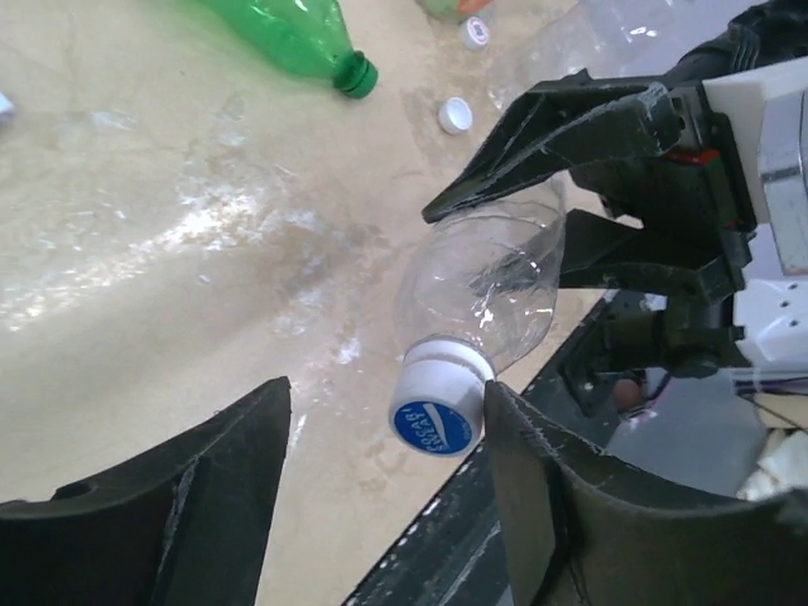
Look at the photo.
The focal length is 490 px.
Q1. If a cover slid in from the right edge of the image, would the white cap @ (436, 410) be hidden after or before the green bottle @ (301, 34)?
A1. Before

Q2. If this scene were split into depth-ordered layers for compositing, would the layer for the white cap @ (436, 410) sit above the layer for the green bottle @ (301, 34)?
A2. Yes

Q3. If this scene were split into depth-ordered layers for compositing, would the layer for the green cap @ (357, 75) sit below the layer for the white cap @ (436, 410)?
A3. Yes

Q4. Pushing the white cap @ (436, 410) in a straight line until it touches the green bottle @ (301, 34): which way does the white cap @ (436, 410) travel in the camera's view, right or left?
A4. Left

